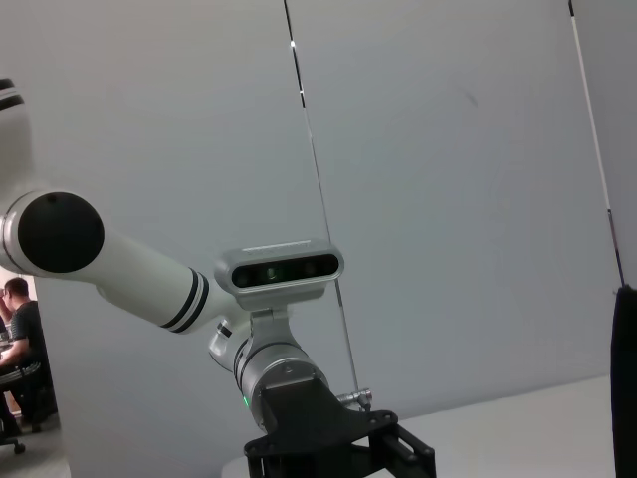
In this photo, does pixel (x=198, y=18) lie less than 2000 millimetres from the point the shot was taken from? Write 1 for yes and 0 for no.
1
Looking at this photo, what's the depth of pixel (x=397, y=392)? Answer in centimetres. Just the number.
87.3
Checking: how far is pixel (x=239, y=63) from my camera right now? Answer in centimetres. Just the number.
86.0
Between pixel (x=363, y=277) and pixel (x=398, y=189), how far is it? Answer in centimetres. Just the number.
13.7
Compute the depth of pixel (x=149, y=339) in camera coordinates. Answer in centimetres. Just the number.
84.3
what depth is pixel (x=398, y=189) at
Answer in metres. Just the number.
0.876
